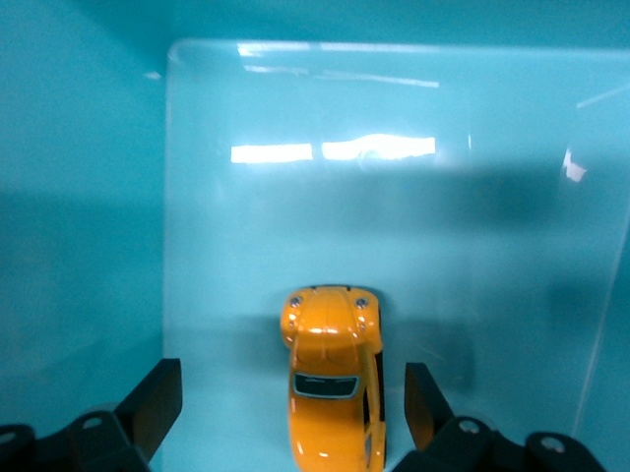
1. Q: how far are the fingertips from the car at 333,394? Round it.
~2 cm
